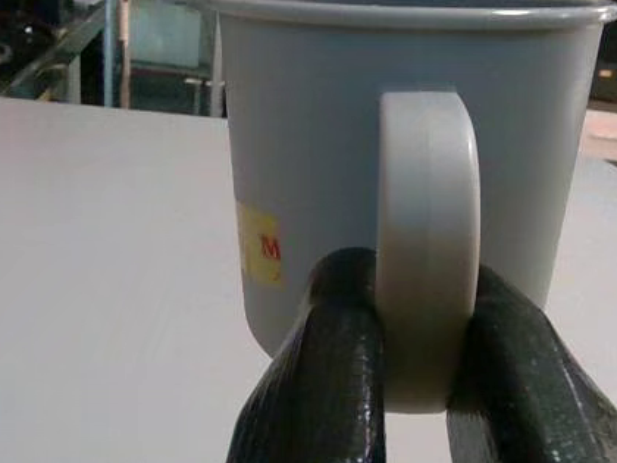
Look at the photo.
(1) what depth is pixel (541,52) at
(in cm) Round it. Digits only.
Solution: 10
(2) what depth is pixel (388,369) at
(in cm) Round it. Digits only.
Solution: 8
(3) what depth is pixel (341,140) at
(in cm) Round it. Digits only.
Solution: 10
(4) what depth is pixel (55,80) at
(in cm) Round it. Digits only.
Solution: 113
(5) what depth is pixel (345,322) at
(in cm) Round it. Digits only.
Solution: 7
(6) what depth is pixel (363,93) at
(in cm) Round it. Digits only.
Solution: 10
